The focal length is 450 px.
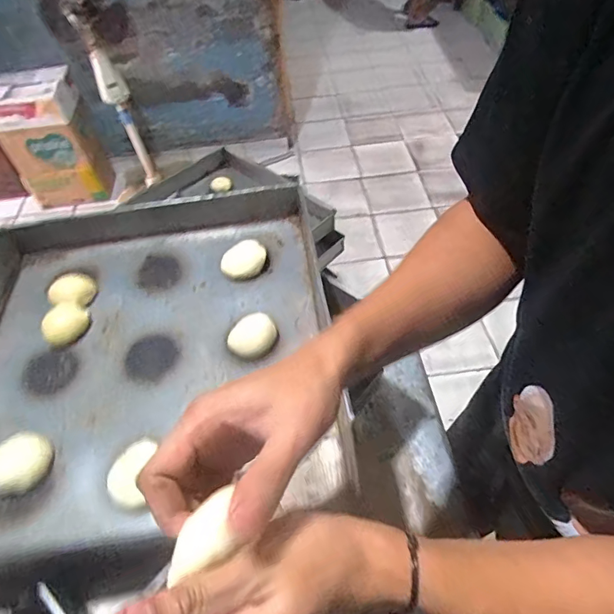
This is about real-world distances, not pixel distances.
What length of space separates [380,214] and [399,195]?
0.179 meters

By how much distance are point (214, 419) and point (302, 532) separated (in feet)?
0.259

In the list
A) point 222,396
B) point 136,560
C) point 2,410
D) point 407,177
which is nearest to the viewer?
point 222,396

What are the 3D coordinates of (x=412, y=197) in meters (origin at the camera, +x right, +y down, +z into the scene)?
(0.514, -0.534, 2.193)

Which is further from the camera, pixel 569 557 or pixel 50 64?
pixel 50 64

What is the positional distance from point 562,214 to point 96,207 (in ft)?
8.094

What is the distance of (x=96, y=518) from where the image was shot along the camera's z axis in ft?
1.510

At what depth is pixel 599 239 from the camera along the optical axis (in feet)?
0.837

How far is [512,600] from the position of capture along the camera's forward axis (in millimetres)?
247

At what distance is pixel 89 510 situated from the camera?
46.2cm

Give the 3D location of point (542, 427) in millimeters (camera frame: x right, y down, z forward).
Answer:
(185, 94, 354)

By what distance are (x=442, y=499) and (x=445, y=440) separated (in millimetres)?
92

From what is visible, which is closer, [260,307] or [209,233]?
[260,307]

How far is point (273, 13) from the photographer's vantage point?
2.051 metres

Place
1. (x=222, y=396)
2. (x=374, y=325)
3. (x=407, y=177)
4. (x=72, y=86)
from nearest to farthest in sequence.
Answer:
(x=222, y=396) < (x=374, y=325) < (x=72, y=86) < (x=407, y=177)

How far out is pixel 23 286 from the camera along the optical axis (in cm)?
64.2

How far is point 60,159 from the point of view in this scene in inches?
83.53

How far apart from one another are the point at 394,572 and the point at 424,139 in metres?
2.614

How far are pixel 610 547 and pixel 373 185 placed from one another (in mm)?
2098

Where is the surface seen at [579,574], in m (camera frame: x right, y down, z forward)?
(0.163, 0.161, 0.271)

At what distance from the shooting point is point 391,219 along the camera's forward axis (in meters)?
2.089

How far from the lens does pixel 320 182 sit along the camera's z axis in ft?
7.309

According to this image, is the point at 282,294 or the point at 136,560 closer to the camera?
the point at 136,560
